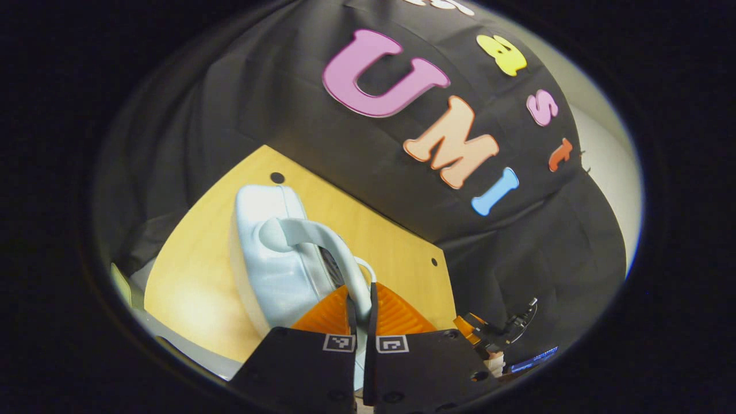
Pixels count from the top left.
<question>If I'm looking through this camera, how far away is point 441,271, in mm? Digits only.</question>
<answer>802</answer>
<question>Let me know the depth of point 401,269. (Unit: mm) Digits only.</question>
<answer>635</answer>
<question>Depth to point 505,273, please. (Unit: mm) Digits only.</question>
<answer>716</answer>
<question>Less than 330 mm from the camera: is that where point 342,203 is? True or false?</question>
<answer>False</answer>
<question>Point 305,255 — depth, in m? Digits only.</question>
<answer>0.182</answer>
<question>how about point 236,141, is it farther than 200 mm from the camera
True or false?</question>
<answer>True</answer>
